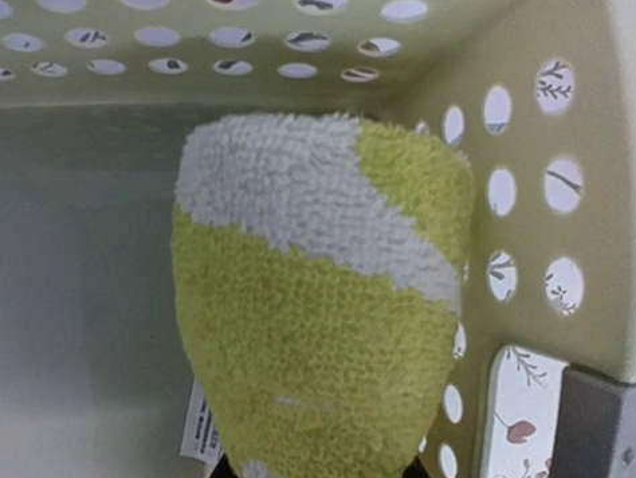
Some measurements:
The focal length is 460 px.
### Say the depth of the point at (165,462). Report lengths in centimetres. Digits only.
11.5

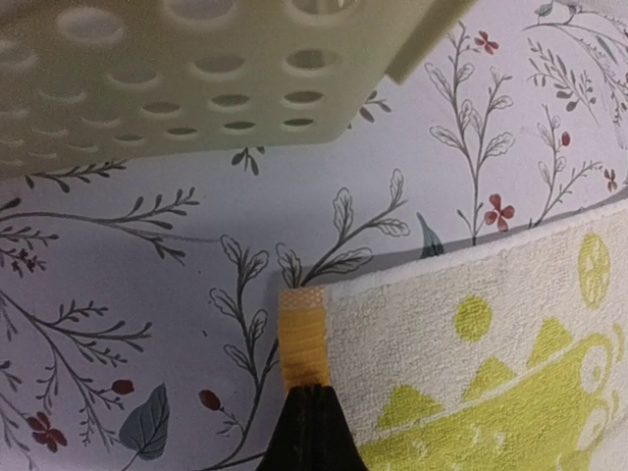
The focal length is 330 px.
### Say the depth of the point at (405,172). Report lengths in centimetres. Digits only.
10.7

